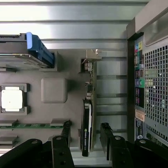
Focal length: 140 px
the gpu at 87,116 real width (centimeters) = 1.7
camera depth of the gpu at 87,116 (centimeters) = 22.0
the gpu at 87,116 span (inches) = 3.7
